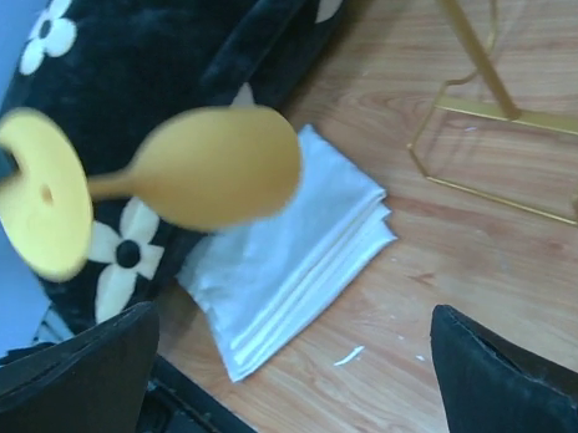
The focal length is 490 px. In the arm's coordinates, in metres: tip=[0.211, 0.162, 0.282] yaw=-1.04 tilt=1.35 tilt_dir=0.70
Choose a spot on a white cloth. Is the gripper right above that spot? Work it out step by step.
White cloth: at (263, 278)
Where the gripper would land: (523, 405)
Gap right in the image: about -0.243 m
Gap up in the image: about 0.149 m
Image right, in the arm's axes = (cos(yaw), sin(yaw)) = (cos(-1.04), sin(-1.04)) = (0.506, -0.862)
Image up, in the arm's axes = (-sin(yaw), cos(yaw)) = (0.862, 0.506)
Move = gap right * image right + gap up * image up = -0.243 * (0.506, -0.862) + 0.149 * (0.862, 0.506) = (0.005, 0.285) m
Goal = tip + move = (0.211, 0.162) + (0.005, 0.285) = (0.216, 0.447) m
Distance to move = sqrt(0.005^2 + 0.285^2) = 0.285 m
Lined up (within 0.02 m)? 0.285 >= 0.02, so no
